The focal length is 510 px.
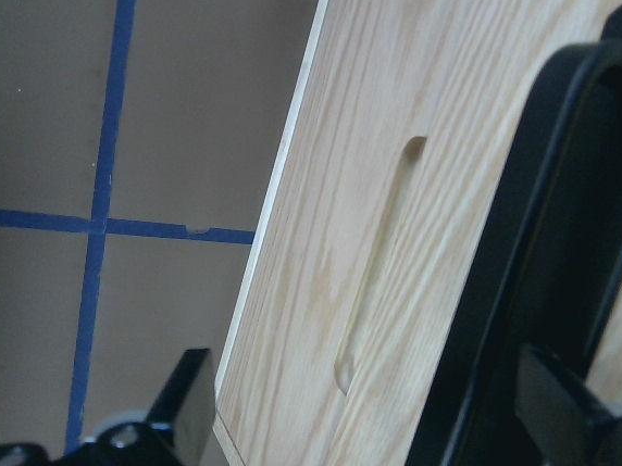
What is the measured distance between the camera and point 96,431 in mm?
351

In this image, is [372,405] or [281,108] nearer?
[372,405]

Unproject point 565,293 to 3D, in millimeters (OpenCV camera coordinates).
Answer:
(69, 16, 134)

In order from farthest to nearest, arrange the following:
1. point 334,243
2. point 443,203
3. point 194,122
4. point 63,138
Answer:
point 194,122, point 63,138, point 334,243, point 443,203

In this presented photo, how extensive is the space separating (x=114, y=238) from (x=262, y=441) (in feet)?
0.51

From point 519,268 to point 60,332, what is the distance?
295 mm

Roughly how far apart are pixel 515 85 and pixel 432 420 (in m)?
0.12

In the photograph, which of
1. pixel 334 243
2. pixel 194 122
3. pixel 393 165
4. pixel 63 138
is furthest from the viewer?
pixel 194 122

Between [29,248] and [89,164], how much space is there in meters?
0.06

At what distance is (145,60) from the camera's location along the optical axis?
12.05 inches

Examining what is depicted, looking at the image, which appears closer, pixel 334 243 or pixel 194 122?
pixel 334 243

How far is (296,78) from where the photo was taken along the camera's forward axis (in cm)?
34.8

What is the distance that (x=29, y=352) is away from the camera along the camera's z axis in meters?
0.32

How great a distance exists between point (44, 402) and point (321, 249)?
0.699 feet

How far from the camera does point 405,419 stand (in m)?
0.19

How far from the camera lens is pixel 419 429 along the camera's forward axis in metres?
0.14

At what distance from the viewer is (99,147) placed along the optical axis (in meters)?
0.31

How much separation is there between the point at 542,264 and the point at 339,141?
0.552 feet

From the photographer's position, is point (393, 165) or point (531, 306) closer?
point (531, 306)

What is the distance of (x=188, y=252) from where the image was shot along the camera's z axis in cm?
34.7

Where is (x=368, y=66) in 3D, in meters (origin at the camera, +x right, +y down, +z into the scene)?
(0.030, -0.087, 0.266)

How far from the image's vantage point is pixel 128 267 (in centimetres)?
33.3

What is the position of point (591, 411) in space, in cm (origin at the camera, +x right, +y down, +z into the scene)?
(6.1, 3.9, 10.8)
